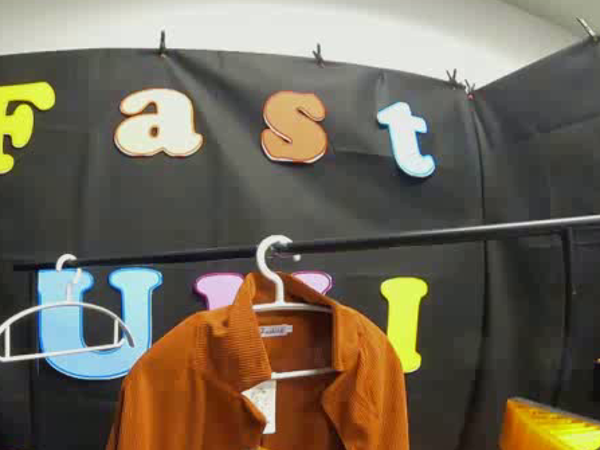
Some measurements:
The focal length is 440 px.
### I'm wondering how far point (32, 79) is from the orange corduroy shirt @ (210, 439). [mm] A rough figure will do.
1164 millimetres

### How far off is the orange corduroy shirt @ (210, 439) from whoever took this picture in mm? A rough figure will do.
That's 456 millimetres.

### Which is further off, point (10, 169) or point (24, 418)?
Point (10, 169) is deeper.

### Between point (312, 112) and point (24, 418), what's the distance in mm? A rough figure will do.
Approximately 1254 millimetres.

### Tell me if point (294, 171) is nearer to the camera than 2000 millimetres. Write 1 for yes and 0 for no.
1

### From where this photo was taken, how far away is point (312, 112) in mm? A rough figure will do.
It's 1266 millimetres away.

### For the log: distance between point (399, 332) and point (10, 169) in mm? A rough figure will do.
approx 1174 millimetres

